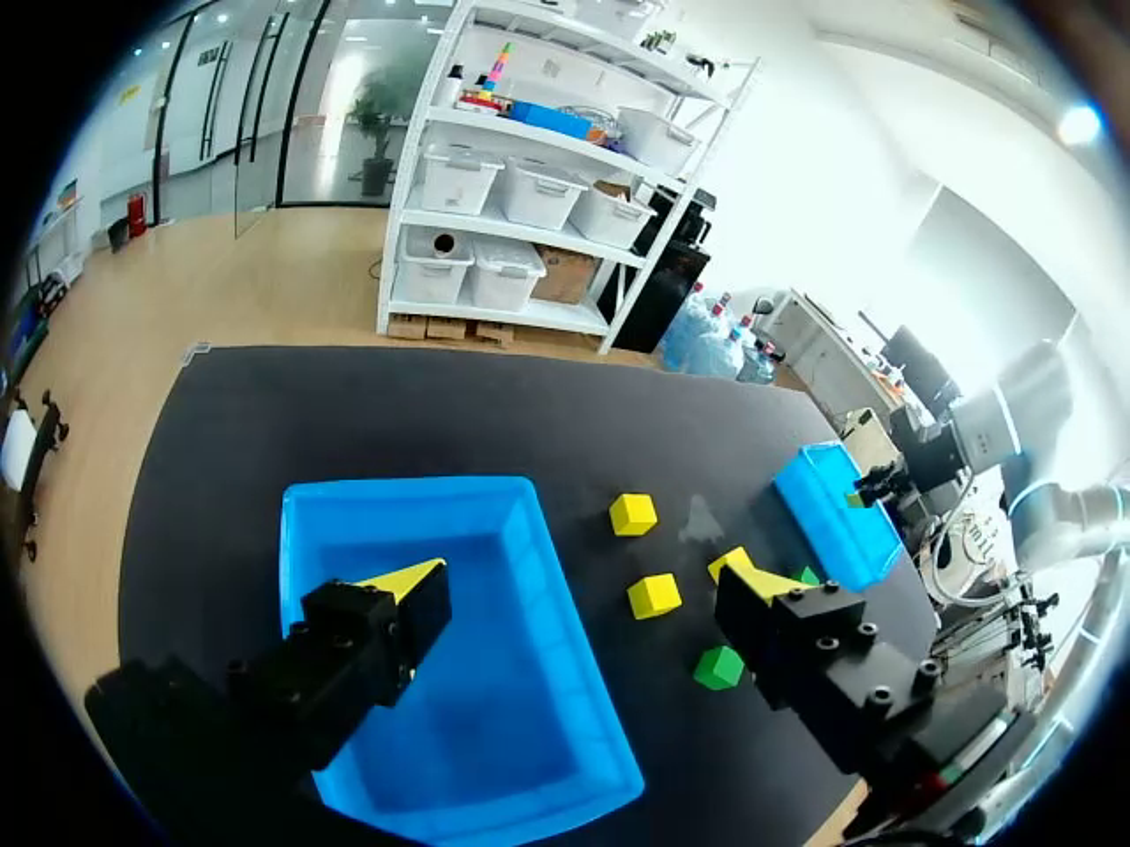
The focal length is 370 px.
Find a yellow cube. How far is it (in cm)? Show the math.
Position in the image: (632, 510)
Endpoints: (611, 515), (655, 515)
Apparent size = 655 - 611 = 44 px
Physical size ~ 4.1 cm
Distance from the camera = focal length * physical size / apparent size = 370 * 4.1 / 44 = 34.5 cm
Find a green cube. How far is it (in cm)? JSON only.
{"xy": [719, 669], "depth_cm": 24.6}
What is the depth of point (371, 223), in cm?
200.8
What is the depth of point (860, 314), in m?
2.821
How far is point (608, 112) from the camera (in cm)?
110.2
